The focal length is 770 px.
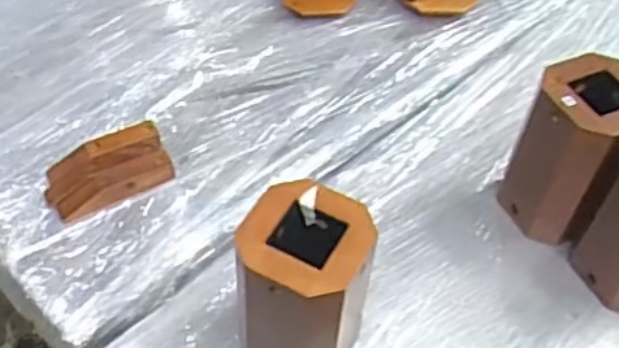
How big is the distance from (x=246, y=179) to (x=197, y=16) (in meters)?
0.29

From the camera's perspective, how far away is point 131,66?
37.58 inches

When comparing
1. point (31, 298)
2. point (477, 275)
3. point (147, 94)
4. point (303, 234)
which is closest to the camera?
point (303, 234)

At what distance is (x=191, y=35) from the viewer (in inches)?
39.27

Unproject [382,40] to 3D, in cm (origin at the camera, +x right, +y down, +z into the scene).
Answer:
(9.6, -17.5, 101.6)

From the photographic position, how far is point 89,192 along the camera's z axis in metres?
0.80

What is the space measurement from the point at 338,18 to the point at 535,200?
38.2 centimetres

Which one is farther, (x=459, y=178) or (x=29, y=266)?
(x=459, y=178)

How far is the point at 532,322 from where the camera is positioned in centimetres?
77.1

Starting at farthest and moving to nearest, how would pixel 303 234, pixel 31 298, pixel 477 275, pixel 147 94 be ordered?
pixel 147 94 > pixel 477 275 > pixel 31 298 > pixel 303 234

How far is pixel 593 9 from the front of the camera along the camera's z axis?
111.8cm

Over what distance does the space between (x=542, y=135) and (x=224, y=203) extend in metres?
0.33

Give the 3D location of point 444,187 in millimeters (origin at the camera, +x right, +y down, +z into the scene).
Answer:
(150, 15, 869)

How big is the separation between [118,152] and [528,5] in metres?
0.63

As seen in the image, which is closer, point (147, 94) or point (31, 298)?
point (31, 298)

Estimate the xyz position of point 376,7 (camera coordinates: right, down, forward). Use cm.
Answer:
(9.1, -22.8, 105.1)

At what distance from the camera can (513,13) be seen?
1.09 metres

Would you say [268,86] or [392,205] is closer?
[392,205]

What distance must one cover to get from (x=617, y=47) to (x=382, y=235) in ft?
1.54

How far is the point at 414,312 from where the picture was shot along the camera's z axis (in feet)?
2.49

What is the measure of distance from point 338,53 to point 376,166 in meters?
0.19

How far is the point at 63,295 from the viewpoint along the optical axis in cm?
73.4

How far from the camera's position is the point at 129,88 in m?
0.93
